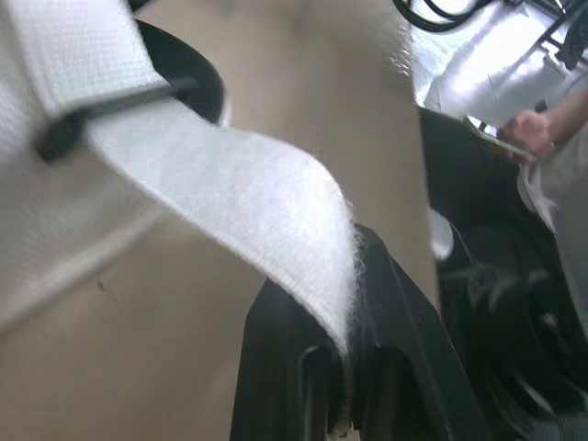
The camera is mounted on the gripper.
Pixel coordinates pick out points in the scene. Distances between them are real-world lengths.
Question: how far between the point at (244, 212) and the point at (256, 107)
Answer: 13.8 centimeters or so.

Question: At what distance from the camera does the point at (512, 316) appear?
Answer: About 24.3 centimeters from the camera.

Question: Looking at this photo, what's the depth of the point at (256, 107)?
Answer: Roughly 18.5 centimeters from the viewpoint.

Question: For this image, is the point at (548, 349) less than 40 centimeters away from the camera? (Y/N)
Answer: Y

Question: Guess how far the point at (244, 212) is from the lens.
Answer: That's 5.9 centimeters.

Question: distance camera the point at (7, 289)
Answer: It's roughly 9.2 centimeters from the lens.

